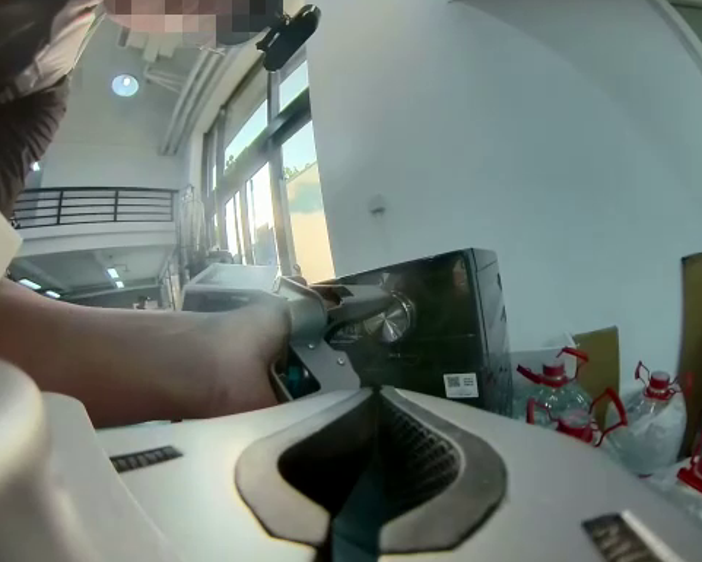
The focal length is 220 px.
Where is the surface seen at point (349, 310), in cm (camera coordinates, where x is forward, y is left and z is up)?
(19.9, 0.2, -2.6)

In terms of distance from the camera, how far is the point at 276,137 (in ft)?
6.988

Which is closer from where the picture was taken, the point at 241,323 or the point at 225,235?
the point at 241,323

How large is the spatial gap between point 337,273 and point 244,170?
219.3 cm

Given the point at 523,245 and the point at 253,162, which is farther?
the point at 253,162

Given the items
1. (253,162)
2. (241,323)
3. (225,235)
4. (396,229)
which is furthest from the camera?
(225,235)

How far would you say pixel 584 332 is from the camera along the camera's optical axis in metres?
0.581

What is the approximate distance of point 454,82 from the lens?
773 millimetres

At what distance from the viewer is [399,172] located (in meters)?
1.036

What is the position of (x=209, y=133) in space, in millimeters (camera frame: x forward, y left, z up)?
(3712, 2983, 2962)

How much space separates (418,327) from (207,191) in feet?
15.493

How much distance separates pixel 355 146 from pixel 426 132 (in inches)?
17.42

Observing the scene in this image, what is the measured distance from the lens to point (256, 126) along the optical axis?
2.500 metres

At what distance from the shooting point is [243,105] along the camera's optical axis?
2768mm

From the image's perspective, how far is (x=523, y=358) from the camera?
568 mm

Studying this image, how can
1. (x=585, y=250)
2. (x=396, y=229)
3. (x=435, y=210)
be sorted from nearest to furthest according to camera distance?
(x=585, y=250), (x=435, y=210), (x=396, y=229)

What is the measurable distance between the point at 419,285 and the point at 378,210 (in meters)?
0.972

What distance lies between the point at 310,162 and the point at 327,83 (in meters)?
0.756

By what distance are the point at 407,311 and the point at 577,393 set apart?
628 millimetres

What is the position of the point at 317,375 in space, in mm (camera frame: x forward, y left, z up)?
(145, 24, -65)

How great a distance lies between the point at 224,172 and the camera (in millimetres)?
2882

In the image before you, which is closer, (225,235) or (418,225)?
(418,225)

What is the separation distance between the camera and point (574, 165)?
1.756 feet
